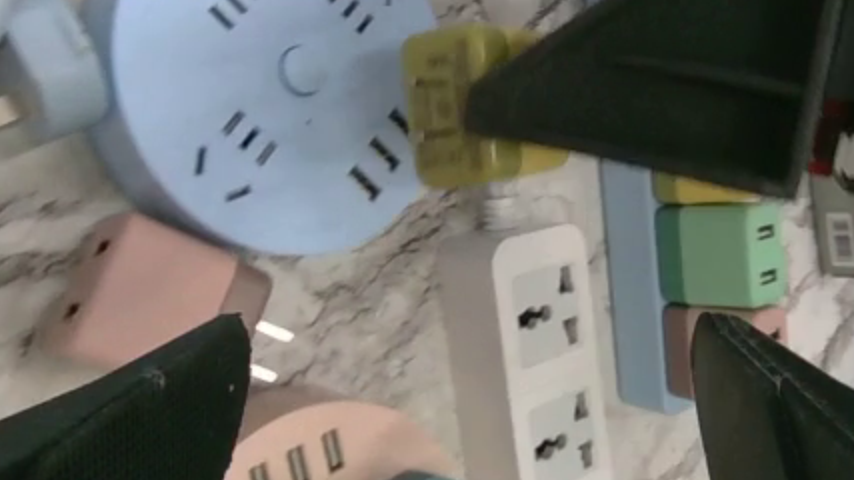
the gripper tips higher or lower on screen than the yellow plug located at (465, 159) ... lower
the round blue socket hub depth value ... 242 mm
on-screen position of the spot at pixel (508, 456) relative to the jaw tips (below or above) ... below
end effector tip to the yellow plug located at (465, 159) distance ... 86 mm
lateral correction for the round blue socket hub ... left
